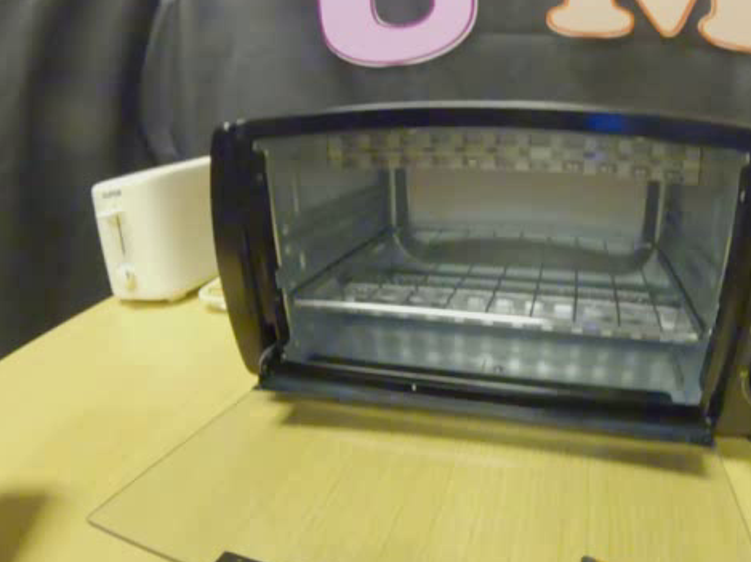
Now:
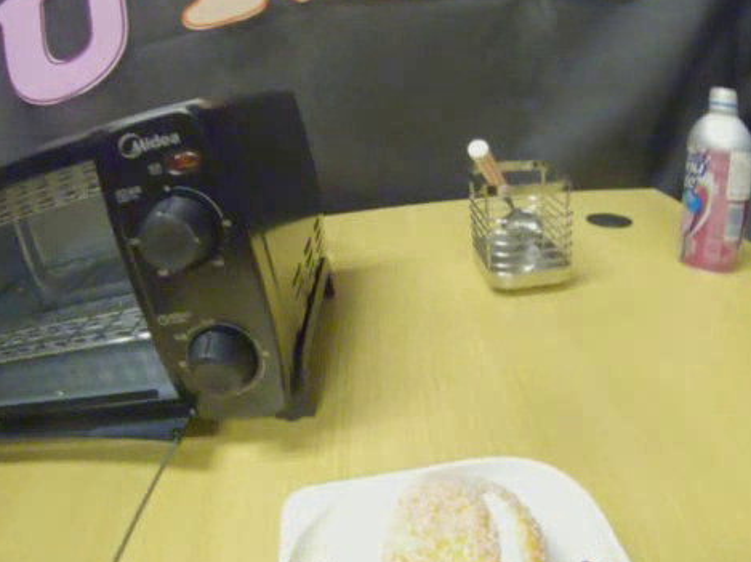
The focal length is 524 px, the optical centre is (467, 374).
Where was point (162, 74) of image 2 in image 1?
[509, 68]
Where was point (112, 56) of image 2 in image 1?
[455, 36]
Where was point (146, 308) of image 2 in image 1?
[726, 311]
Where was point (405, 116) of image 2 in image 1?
hidden
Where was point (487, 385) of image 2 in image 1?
out of view
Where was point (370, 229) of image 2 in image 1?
hidden
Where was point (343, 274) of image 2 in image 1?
hidden
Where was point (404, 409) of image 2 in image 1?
out of view
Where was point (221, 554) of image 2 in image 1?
out of view
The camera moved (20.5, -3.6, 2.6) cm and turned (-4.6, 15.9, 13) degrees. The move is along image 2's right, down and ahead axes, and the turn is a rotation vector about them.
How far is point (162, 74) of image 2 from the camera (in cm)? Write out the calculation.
In image 1: (509, 68)
Lens distortion: too large to triangulate
Depth by eye ≈ 49.2 cm
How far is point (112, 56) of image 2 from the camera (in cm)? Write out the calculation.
In image 1: (455, 36)
Lens distortion: too large to triangulate
Depth by eye ≈ 45.5 cm
